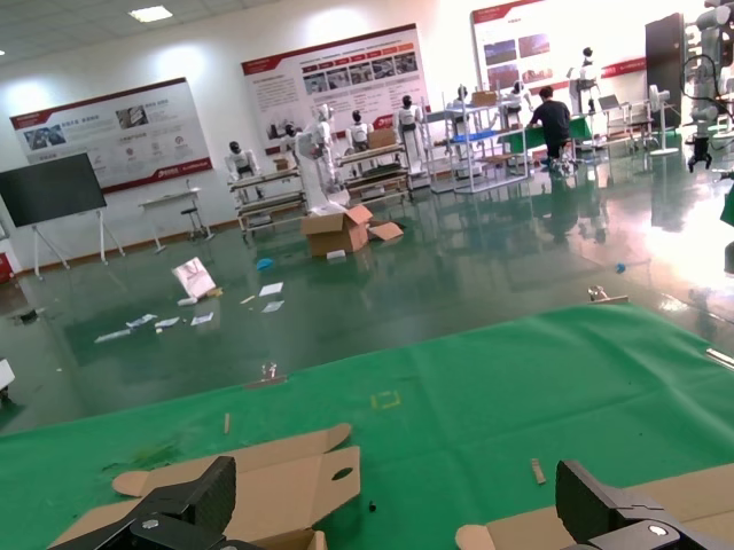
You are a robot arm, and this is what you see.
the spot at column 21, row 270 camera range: 6.203 meters
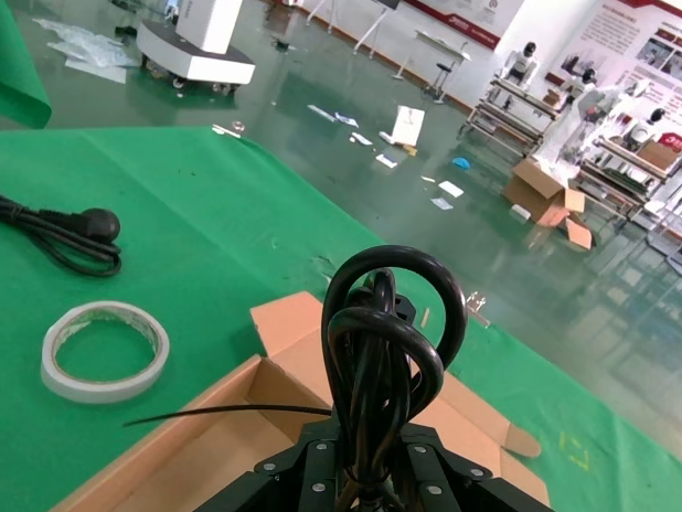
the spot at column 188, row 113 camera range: 2.502 meters
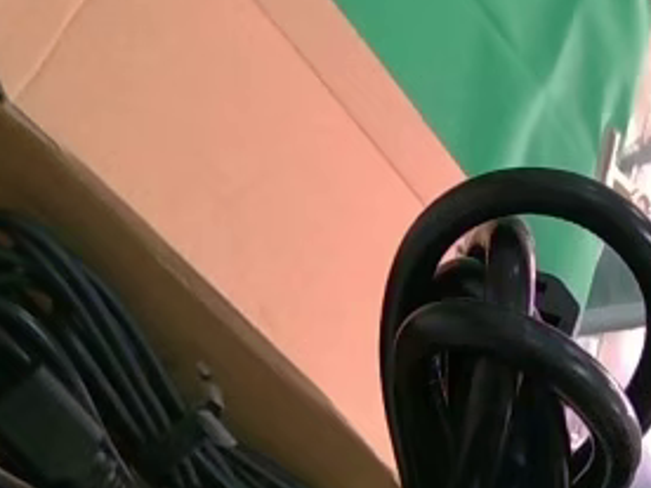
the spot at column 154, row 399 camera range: 0.306 meters
